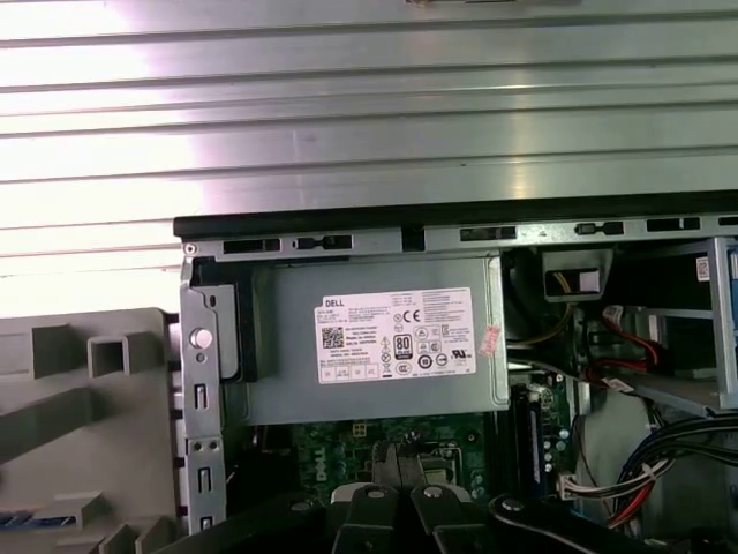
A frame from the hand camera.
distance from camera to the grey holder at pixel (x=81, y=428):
36.7 centimeters
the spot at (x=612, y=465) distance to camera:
37.8 centimeters
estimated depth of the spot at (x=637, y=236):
22.0 centimeters
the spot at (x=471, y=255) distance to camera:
22.5 centimeters
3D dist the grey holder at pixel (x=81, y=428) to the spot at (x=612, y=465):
43.9 centimeters
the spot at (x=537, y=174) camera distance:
38.9 centimeters
